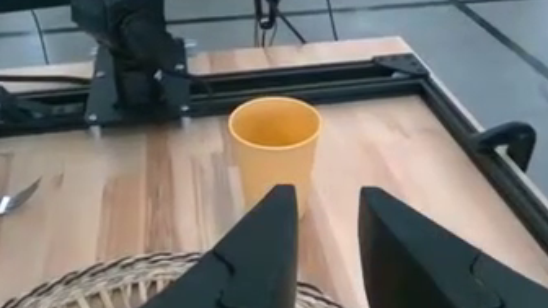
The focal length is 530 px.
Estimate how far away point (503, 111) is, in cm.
226.5
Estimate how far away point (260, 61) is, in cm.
75.4
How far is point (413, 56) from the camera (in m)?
0.76
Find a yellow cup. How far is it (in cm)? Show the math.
Location: (274, 123)
Edges: (234, 147), (313, 160)
Size in the image = √((313 − 234)² + (160 − 147)²) = 80 px
Physical size ≈ 6.8 cm
Distance = focal length × physical size ÷ size in the image = 530 × 6.8 ÷ 80 = 45.0 cm
